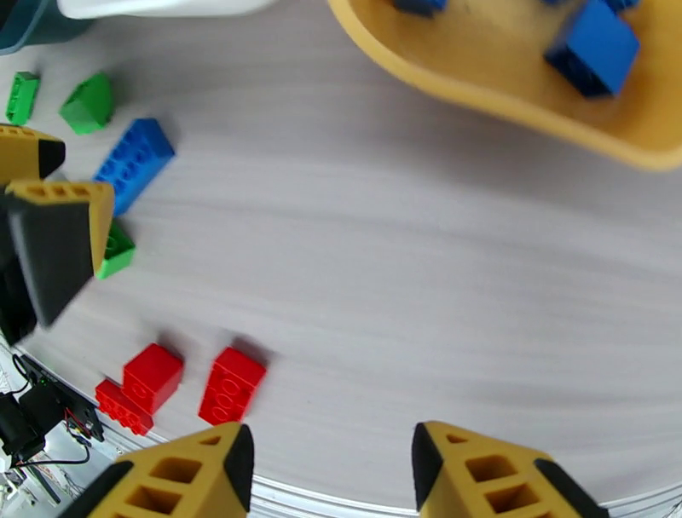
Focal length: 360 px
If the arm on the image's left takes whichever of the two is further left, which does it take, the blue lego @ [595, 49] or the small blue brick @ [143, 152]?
the small blue brick
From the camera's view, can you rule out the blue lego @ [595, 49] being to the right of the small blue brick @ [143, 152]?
no
